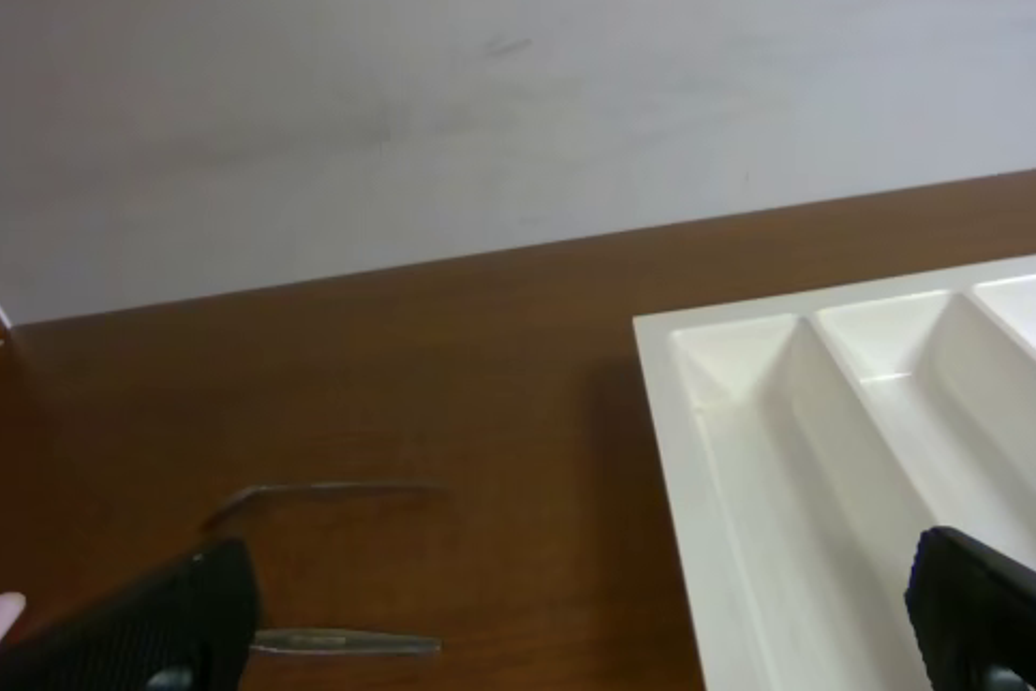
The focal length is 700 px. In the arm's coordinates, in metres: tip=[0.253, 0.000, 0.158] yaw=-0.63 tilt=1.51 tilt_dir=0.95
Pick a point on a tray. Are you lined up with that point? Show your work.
Tray: pixel (1022, 398)
Spot straight below the gripper: below the picture
Offset right in the picture: about 0.186 m
Offset up in the picture: about 0.203 m
Picture right, in the arm's axes = (cos(yaw), sin(yaw)) = (cos(-0.63), sin(-0.63)) = (0.808, -0.589)
Picture up, in the arm's axes = (-sin(yaw), cos(yaw)) = (0.589, 0.808)
Move = offset right * picture right + offset up * picture up = 0.186 * (0.808, -0.589) + 0.203 * (0.589, 0.808) = (0.270, 0.054) m
Target = tip + move = (0.253, 0.000) + (0.270, 0.054) = (0.523, 0.054) m
Length of the move = sqrt(0.270^2 + 0.054^2) = 0.275 m
Lined up (within 0.02 m)? 0.275 >= 0.02, so no
